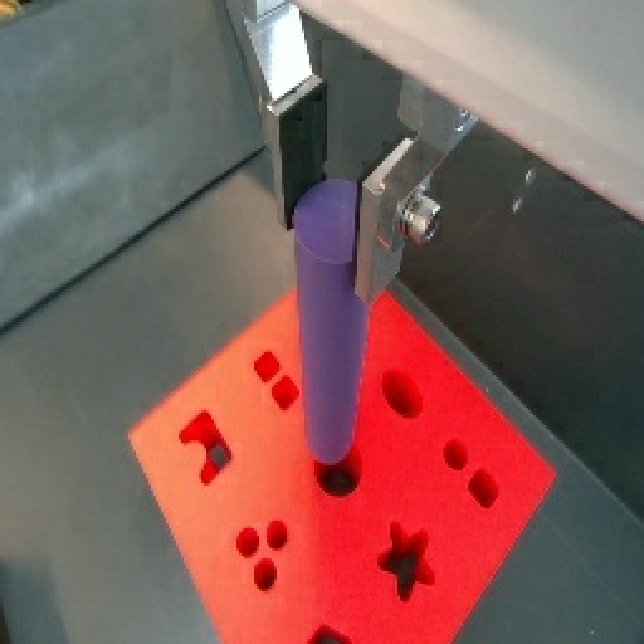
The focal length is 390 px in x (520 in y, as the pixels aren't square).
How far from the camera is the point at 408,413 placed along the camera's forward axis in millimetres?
337

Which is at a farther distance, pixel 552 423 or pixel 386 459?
pixel 552 423

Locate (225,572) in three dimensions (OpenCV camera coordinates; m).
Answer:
(-0.059, 0.123, 0.256)

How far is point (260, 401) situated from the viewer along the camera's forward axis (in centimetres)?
31.2

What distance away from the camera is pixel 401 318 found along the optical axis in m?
0.343

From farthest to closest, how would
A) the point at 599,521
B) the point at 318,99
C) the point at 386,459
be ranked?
1. the point at 599,521
2. the point at 386,459
3. the point at 318,99

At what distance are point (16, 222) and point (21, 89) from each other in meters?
0.106

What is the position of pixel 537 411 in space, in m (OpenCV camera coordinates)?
(0.199, 0.060, 0.349)

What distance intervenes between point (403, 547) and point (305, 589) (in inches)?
2.84

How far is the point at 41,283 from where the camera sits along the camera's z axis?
0.419 metres

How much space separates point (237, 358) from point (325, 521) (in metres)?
0.124

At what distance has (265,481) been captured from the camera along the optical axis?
0.928 ft

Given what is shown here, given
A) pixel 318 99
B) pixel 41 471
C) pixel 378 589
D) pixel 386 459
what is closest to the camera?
pixel 318 99

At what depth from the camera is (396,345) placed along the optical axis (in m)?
0.331

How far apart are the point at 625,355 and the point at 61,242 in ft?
1.732

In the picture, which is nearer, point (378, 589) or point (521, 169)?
point (378, 589)

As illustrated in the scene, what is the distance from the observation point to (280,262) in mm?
440

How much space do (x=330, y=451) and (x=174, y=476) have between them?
0.123 meters

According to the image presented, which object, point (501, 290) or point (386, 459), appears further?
point (501, 290)

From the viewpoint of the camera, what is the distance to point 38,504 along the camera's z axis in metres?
0.327

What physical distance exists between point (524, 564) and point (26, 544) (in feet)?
1.293

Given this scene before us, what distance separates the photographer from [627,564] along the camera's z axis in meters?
0.297

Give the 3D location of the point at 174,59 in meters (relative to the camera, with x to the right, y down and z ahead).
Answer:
(-0.171, -0.241, 0.476)
